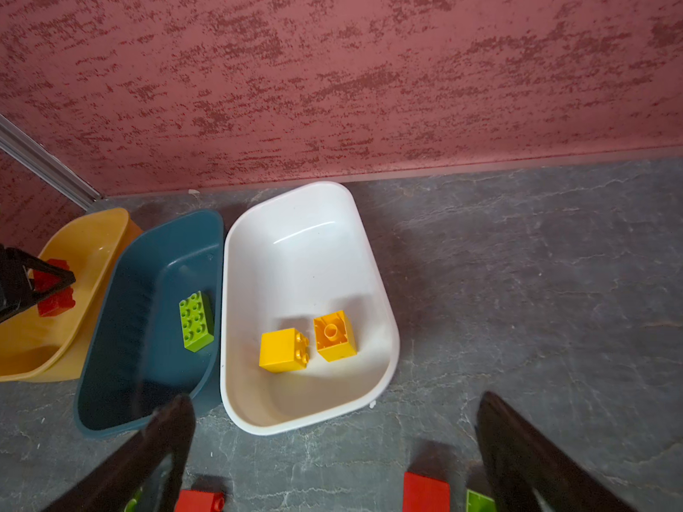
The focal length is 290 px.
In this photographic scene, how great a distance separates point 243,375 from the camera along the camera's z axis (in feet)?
0.922

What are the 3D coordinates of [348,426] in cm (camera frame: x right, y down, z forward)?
(0.6, 14.9, 27.4)

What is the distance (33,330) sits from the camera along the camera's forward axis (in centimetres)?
41.4

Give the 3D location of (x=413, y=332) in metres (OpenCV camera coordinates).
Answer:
(0.073, 0.073, 0.302)

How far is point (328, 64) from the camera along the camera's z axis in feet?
1.086

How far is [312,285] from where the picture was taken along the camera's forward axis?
1.172 ft

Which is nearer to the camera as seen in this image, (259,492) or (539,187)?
(259,492)

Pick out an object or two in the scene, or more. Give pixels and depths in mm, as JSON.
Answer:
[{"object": "red brick", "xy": [55, 304], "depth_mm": 344}]

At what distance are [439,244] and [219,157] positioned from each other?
15.28 inches

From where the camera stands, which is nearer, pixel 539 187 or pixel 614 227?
pixel 614 227

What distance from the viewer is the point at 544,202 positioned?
1.111 ft

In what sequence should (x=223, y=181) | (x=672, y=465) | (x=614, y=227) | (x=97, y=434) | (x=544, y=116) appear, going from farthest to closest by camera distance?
(x=223, y=181) → (x=544, y=116) → (x=614, y=227) → (x=97, y=434) → (x=672, y=465)

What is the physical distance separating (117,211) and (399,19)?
0.477 m

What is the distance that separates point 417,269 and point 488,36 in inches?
9.15

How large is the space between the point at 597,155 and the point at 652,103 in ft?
0.201

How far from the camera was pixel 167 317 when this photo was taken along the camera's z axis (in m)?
0.390

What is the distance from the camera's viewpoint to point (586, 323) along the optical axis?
26.8 cm

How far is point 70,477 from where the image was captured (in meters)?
0.315
